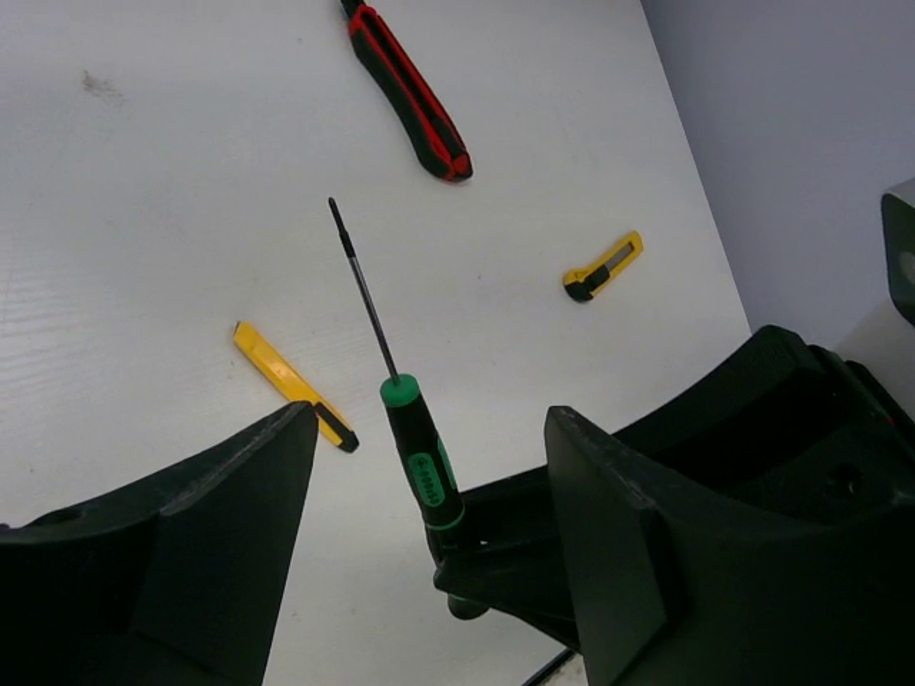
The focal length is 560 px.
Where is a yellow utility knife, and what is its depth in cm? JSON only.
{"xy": [252, 343], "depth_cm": 31.9}
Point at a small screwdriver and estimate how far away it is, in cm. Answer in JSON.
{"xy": [423, 458], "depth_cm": 14.9}
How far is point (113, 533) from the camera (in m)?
0.063
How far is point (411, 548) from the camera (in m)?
0.358
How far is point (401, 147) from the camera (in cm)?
41.8
